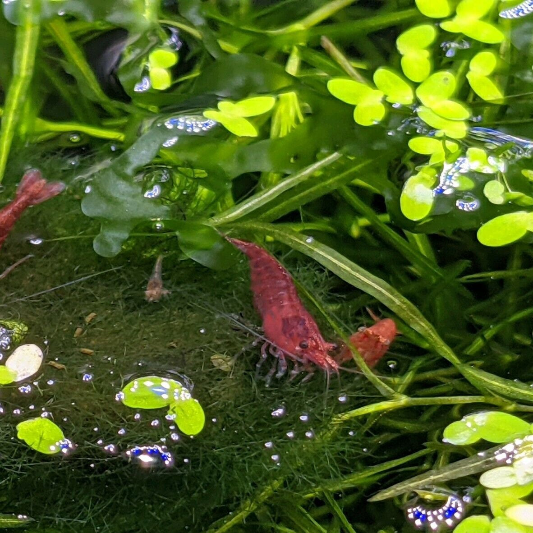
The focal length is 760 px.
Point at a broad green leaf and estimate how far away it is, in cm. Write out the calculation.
Location: (124, 194)
Edge pixels: (98, 254), (156, 126)
Apparent size = √((156 − 98)² + (254 − 126)²) = 141 px
Real size ≈ 1.9 cm
Depth = focal length × real size / apparent size = 760 × 1.9 / 141 = 10.2 cm
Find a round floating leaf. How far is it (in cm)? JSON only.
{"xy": [151, 392], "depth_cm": 10.4}
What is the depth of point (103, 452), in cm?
11.1
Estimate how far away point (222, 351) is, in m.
0.112
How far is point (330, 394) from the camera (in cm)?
11.3
